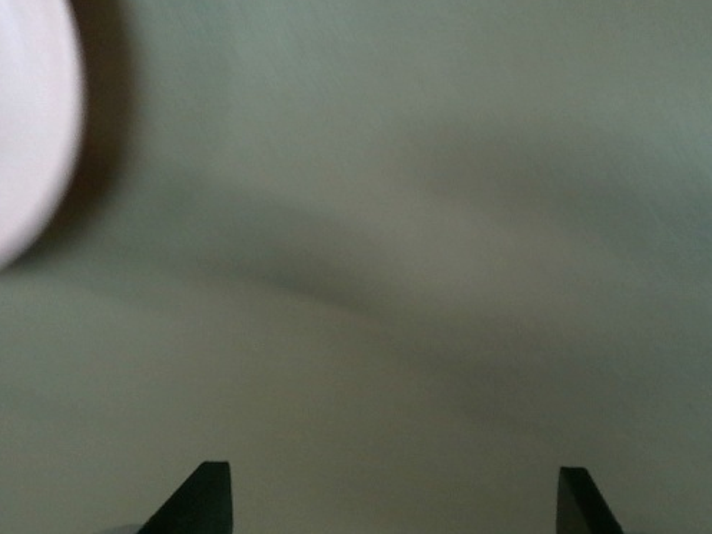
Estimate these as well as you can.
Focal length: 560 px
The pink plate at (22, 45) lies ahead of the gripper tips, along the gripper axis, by 7 cm.
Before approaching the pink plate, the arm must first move 15 cm left and 15 cm up.
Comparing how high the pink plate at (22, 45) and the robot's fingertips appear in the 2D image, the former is higher.
